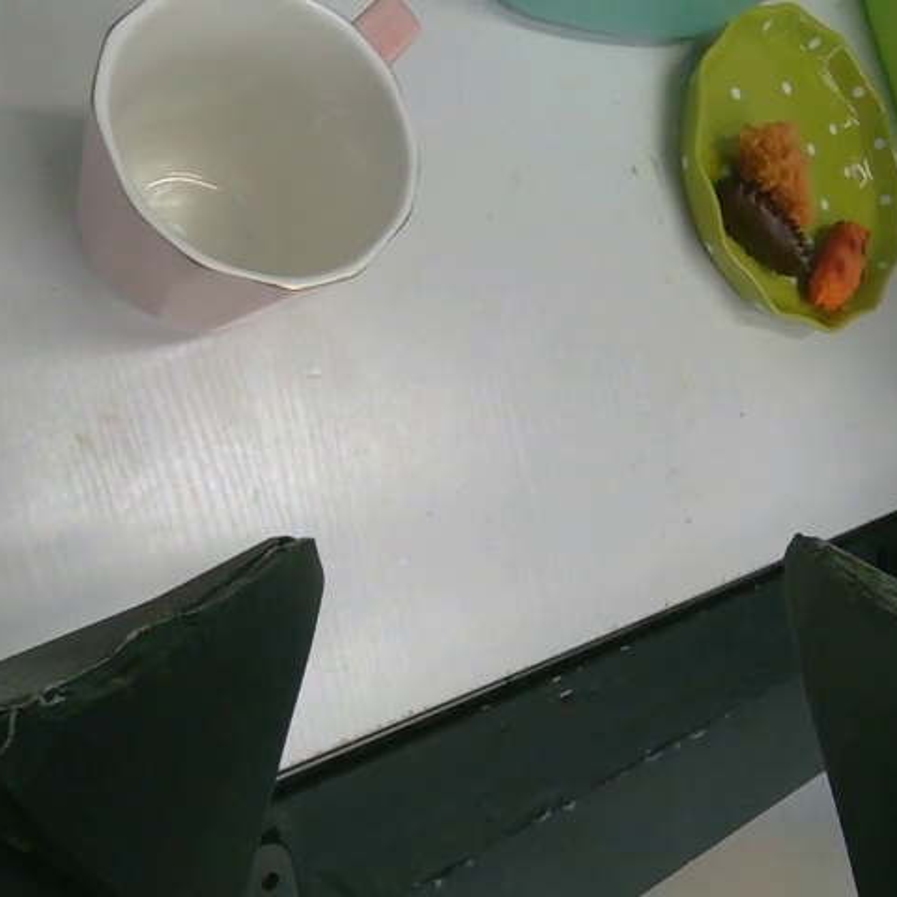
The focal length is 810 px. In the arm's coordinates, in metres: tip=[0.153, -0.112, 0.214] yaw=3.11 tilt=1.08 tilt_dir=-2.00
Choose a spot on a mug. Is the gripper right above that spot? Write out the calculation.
Mug: pixel (251, 157)
Spot straight below the gripper: (245, 534)
Error right in the picture ≈ -0.013 m
Error up in the picture ≈ 0.132 m
Picture right, in the arm's axes = (cos(yaw), sin(yaw)) = (cos(3.11), sin(3.11)) = (-1.000, 0.032)
Picture up, in the arm's axes = (-sin(yaw), cos(yaw)) = (-0.032, -1.000)
Move = error right × picture right + error up × picture up = -0.013 × (-1.000, 0.032) + 0.132 × (-0.032, -1.000) = (0.009, -0.132) m
New position = tip + move = (0.153, -0.112) + (0.009, -0.132) = (0.162, -0.244) m
Distance to move = √(0.009² + (-0.132)²) = 0.132 m
Lined up (within 0.02 m)? 0.132 ≥ 0.02, so no
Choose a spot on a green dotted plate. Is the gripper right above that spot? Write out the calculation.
Green dotted plate: pixel (780, 73)
Spot straight below the gripper: (245, 534)
Error right in the picture ≈ 0.302 m
Error up in the picture ≈ 0.278 m
Picture right, in the arm's axes = (cos(yaw), sin(yaw)) = (cos(3.11), sin(3.11)) = (-1.000, 0.032)
Picture up, in the arm's axes = (-sin(yaw), cos(yaw)) = (-0.032, -1.000)
Move = error right × picture right + error up × picture up = 0.302 × (-1.000, 0.032) + 0.278 × (-0.032, -1.000) = (-0.311, -0.268) m
New position = tip + move = (0.153, -0.112) + (-0.311, -0.268) = (-0.158, -0.380) m
Distance to move = √((-0.311)² + (-0.268)²) = 0.411 m
Lined up (within 0.02 m)? 0.411 ≥ 0.02, so no
